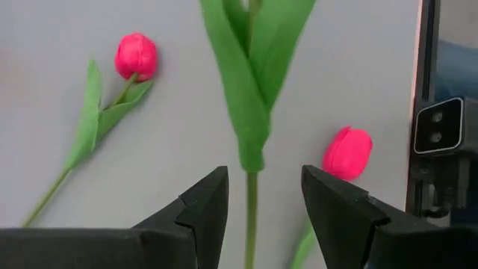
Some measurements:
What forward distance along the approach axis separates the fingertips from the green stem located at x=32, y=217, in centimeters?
Looks like 7.1 centimeters.

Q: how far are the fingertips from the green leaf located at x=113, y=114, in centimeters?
approx 17.0 centimeters

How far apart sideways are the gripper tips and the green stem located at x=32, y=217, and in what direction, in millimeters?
187 millimeters left.

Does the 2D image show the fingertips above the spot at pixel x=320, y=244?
Yes.

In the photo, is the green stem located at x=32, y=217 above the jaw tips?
No.

